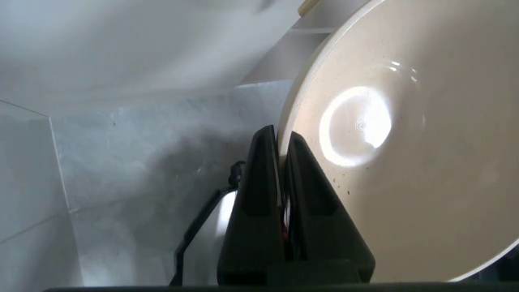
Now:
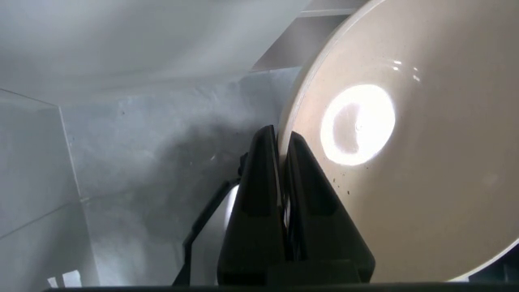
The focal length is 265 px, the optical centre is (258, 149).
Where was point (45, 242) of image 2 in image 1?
[33, 254]
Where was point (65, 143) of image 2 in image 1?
[54, 154]
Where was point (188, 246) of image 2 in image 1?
[180, 255]
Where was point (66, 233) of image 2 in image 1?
[54, 245]
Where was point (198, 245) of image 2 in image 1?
[189, 254]
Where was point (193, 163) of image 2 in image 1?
[183, 173]
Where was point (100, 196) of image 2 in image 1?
[89, 207]
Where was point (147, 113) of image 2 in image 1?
[138, 124]
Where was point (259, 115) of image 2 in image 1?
[248, 126]
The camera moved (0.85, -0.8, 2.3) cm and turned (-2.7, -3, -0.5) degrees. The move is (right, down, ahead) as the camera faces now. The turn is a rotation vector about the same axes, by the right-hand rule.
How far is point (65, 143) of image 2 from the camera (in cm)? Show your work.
Same point in image 1: (54, 154)
Lens distortion: small
Without the rotation = (54, 154) rotated by (2.7, 3, 0.5) degrees = (75, 140)
Parallax in x = 75 - 65 = 10 px
Pixels from centre = 75 - 258 = -183 px
Depth = (focal length · move right - pixels from centre · move ahead) / parallax = (265 · 0.85 - (-183) · 2.3) / 10 = (225.25 - (-420.9)) / 10 = 646.15 / 10 = 64.6 cm
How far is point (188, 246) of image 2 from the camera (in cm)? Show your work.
Same point in image 1: (180, 255)
Lens distortion: small
Without the rotation = (180, 255) rotated by (2.7, 3, 0.5) degrees = (195, 239)
Parallax in x = 195 - 188 = 7 px, too small to triangulate
Depth ≈ 52.3 cm
